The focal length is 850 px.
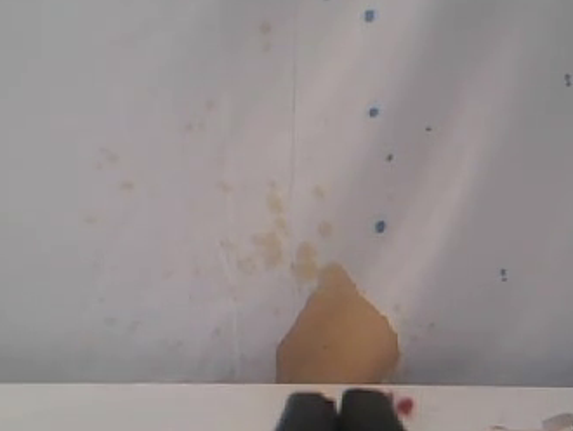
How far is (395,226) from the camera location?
0.768 meters

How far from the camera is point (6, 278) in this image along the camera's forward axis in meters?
0.800

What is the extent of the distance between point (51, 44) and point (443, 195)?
14.39 inches

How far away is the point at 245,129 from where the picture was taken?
75.5cm

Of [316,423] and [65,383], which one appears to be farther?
[65,383]

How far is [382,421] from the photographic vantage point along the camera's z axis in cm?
10.4

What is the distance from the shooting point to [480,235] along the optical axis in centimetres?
76.5

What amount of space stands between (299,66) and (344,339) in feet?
0.837

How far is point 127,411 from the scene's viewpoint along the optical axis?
2.376 ft

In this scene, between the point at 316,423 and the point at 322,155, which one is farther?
the point at 322,155

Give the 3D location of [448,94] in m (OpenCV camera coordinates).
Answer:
(0.141, -0.105, 0.736)

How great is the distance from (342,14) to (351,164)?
0.129 meters

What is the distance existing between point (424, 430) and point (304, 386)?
14.2 centimetres

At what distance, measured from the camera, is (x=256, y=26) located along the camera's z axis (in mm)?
735

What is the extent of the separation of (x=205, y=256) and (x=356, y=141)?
173 millimetres

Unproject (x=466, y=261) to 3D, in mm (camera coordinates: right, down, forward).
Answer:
(164, 42, 772)

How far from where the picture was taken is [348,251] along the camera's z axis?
77.6 cm

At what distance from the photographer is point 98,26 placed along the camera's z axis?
740 mm

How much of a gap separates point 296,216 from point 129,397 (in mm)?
214

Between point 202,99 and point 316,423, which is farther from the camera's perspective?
point 202,99

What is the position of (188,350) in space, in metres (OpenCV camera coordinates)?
(-0.092, 0.126, 0.808)
